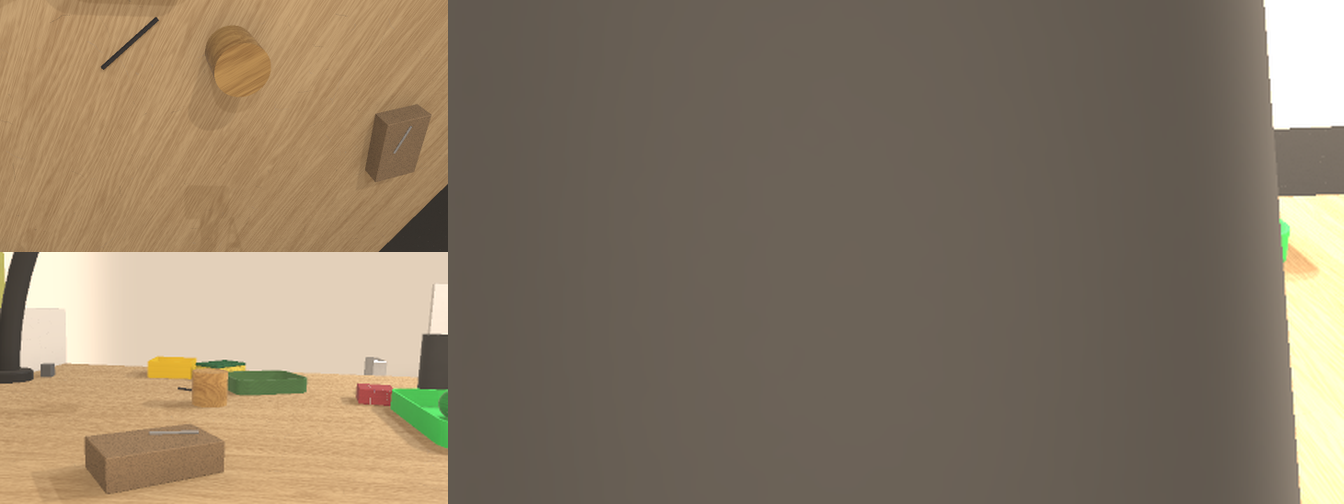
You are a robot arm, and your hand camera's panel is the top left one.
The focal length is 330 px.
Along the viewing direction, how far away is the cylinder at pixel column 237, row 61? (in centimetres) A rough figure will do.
31 cm.

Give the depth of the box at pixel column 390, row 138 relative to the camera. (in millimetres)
447 mm.

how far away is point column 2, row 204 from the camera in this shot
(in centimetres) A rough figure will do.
41 cm.

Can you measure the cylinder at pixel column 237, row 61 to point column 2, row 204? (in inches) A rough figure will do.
13 in.

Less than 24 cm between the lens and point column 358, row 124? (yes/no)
No.

